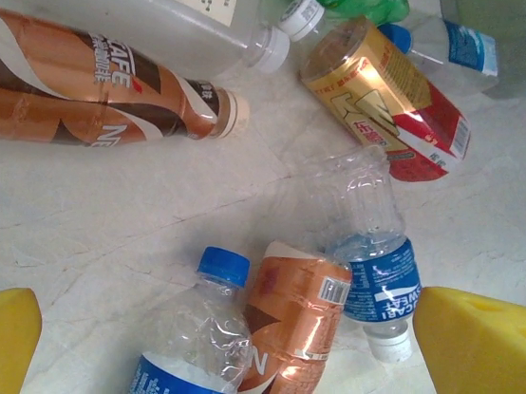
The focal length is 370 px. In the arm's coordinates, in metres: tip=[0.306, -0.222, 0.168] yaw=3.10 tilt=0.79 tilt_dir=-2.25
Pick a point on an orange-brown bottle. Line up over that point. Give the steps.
Orange-brown bottle: at (25, 78)
Where the gripper would land: (94, 261)
Offset right in the image ≈ -0.045 m
Offset up in the image ≈ 0.080 m
Image right, in the arm's axes = (cos(yaw), sin(yaw)) = (cos(3.10), sin(3.10)) = (-0.999, 0.042)
Image up, in the arm's axes = (-sin(yaw), cos(yaw)) = (-0.042, -0.999)
Move = offset right × image right + offset up × image up = -0.045 × (-0.999, 0.042) + 0.080 × (-0.042, -0.999) = (0.042, -0.082) m
Goal = tip + move = (0.306, -0.222) + (0.042, -0.082) = (0.348, -0.304) m
Distance to move = √(0.042² + (-0.082)²) = 0.092 m
Lined up before the move (within 0.02 m)? 0.092 ≥ 0.02, so no
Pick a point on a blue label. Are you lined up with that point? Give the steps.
Blue label: at (385, 284)
Where the gripper would land: (94, 261)
Offset right in the image ≈ 0.178 m
Offset up in the image ≈ -0.020 m
Image right, in the arm's axes = (cos(yaw), sin(yaw)) = (cos(3.10), sin(3.10)) = (-0.999, 0.042)
Image up, in the arm's axes = (-sin(yaw), cos(yaw)) = (-0.042, -0.999)
Move = offset right × image right + offset up × image up = 0.178 × (-0.999, 0.042) + (-0.020) × (-0.042, -0.999) = (-0.177, 0.027) m
Goal = tip + move = (0.306, -0.222) + (-0.177, 0.027) = (0.129, -0.195) m
Distance to move = √((-0.177)² + 0.027²) = 0.179 m
Lined up (within 0.02 m)? 0.179 ≥ 0.02, so no
